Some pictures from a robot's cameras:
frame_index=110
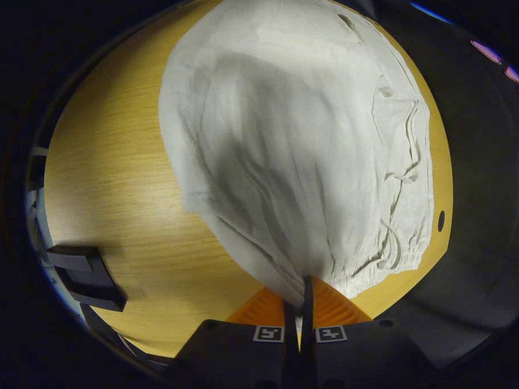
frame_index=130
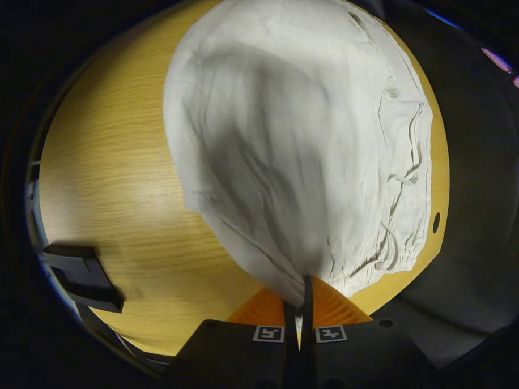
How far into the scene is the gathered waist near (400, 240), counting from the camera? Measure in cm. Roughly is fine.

18 centimeters.

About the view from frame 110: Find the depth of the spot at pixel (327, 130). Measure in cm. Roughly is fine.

13 centimeters.

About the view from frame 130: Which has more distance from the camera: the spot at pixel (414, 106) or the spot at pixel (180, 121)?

The spot at pixel (414, 106).

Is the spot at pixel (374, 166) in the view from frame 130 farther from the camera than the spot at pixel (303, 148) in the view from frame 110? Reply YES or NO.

YES.

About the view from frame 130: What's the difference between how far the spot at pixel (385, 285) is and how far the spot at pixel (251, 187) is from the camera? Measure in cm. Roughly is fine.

8 centimeters.

